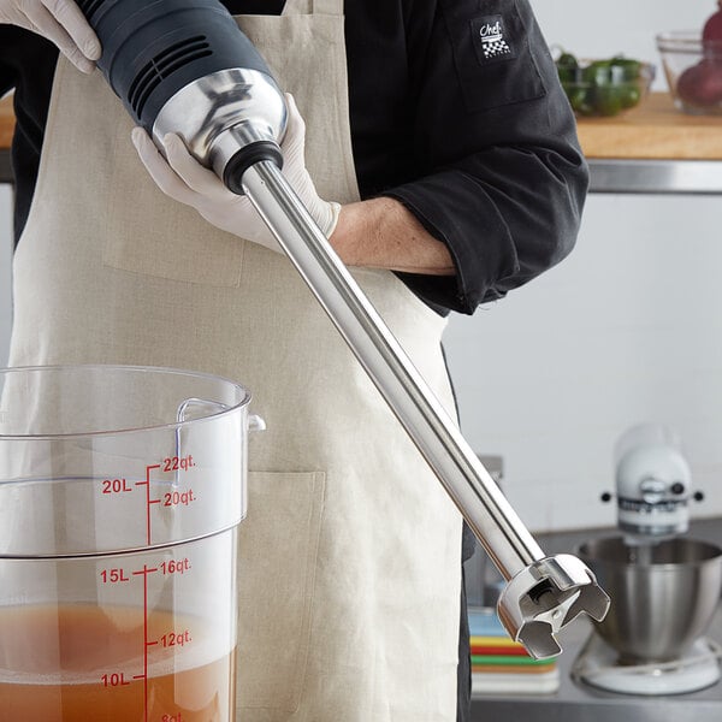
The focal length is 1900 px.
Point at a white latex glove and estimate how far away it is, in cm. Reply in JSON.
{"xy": [220, 197], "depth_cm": 159.3}
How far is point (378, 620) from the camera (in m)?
1.932
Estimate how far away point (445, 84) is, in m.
1.851
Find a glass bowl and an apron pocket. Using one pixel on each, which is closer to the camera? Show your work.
Glass bowl: pixel (605, 84), depth ≈ 316.7 cm
Apron pocket: pixel (277, 585), depth ≈ 187.0 cm
Depths: 187.0 < 316.7
Answer: apron pocket
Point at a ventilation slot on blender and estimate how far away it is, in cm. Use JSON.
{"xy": [165, 69], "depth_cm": 143.3}
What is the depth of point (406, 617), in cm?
195.1
